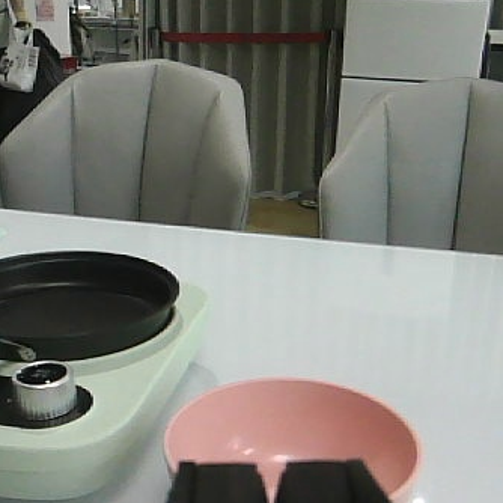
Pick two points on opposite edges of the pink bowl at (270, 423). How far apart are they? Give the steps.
Real size ≈ 13.1 cm
Edges: (164, 439), (417, 442)
Size in pixels = √((417 - 164)² + (442 - 439)²) = 253 px
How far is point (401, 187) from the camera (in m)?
1.293
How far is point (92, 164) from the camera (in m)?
1.402
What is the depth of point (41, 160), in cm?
136.0
